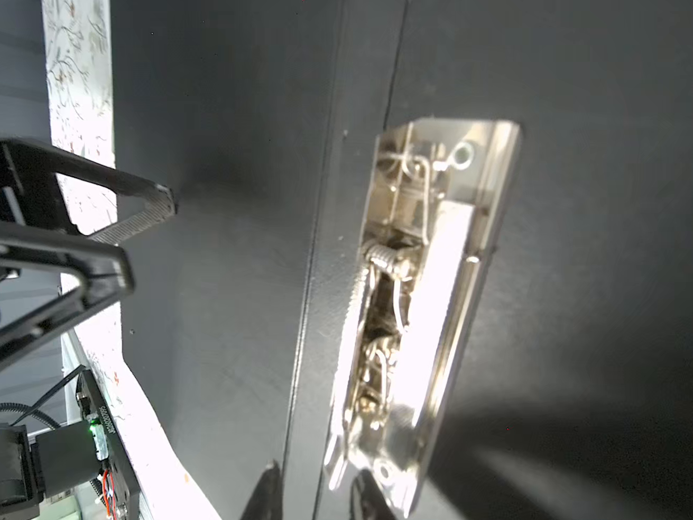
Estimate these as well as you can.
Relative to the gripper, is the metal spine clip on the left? No.
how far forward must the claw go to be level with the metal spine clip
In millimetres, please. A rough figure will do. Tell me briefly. Something like 15 millimetres.
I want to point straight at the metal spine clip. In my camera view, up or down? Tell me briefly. Up, in the image.
